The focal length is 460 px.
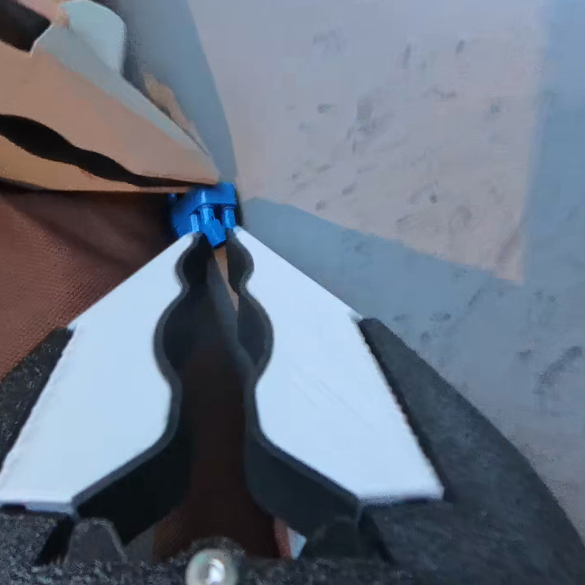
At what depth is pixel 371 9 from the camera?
118 millimetres

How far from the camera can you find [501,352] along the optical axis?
0.380 feet

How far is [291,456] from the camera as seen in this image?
70 mm

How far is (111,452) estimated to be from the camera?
2.60 inches

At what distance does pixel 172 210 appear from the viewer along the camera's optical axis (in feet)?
0.533

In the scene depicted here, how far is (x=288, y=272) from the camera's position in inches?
4.50

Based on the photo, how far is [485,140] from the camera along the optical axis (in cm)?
10.9

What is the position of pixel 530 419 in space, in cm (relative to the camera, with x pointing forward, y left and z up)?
(11.5, -5.1, -2.8)

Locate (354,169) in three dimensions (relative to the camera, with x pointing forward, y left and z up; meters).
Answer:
(0.130, -0.015, 0.034)

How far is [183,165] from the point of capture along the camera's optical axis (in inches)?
5.53

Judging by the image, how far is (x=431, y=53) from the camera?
0.112 m

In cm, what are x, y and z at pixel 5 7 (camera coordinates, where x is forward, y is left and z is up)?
(9.9, 7.0, 6.9)
